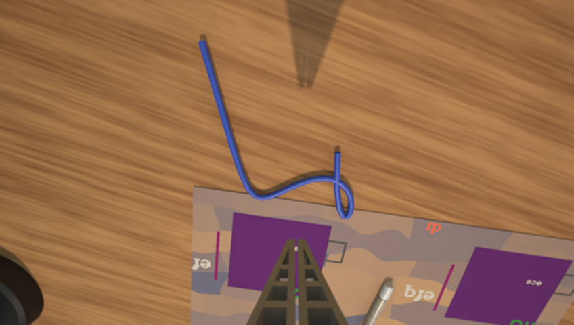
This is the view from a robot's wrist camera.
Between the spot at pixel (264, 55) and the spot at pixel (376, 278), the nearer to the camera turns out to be the spot at pixel (264, 55).
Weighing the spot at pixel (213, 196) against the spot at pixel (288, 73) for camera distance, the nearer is the spot at pixel (288, 73).
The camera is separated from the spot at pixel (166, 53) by 0.175 meters.
